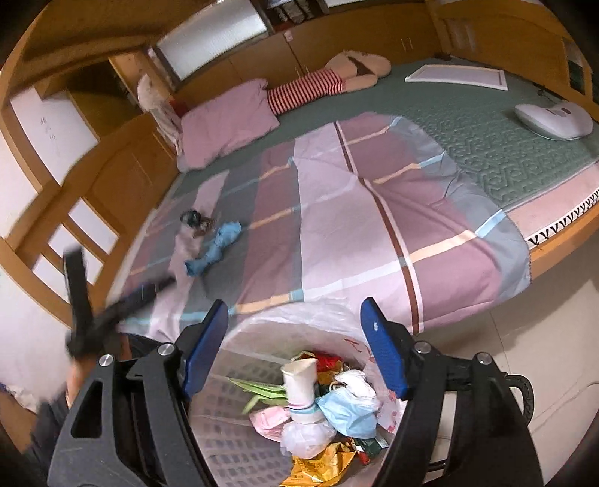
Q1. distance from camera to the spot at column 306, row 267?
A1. Around 0.360 metres

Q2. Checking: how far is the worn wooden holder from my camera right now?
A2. Worn wooden holder not found

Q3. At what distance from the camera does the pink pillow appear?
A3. Around 0.961 metres

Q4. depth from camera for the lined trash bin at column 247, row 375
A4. Around 0.309 metres

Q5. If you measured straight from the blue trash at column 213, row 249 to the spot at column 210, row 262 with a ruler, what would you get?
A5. Around 0.028 metres

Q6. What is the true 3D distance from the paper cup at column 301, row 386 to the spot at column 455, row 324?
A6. Around 0.233 metres

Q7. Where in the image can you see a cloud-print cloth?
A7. Not in view

